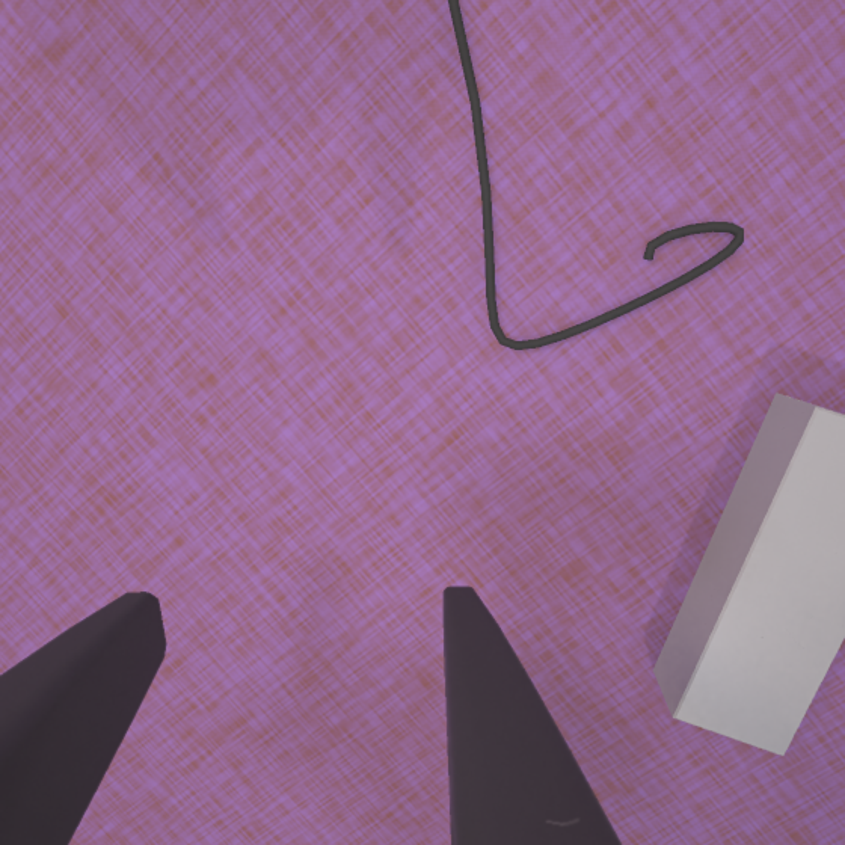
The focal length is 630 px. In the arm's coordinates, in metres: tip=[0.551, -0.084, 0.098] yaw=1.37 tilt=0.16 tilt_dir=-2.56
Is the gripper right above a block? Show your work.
Block: at (767, 587)
Going straight down, the gripper lands at: (405, 452)
Gap right in the image ≈ 0.114 m
Gap up in the image ≈ -0.034 m
Image right, in the arm's axes = (cos(yaw), sin(yaw)) = (cos(1.37), sin(1.37)) = (0.199, 0.980)
Image up, in the arm's axes = (-sin(yaw), cos(yaw)) = (-0.980, 0.199)
Move = gap right × image right + gap up × image up = 0.114 × (0.199, 0.980) + (-0.034) × (-0.980, 0.199) = (0.056, 0.105) m
Goal = tip + move = (0.551, -0.084) + (0.056, 0.105) = (0.607, 0.021) m
Length of the move = √(0.056² + 0.105²) = 0.119 m
Lined up (within 0.02 m)? 0.119 ≥ 0.02, so no
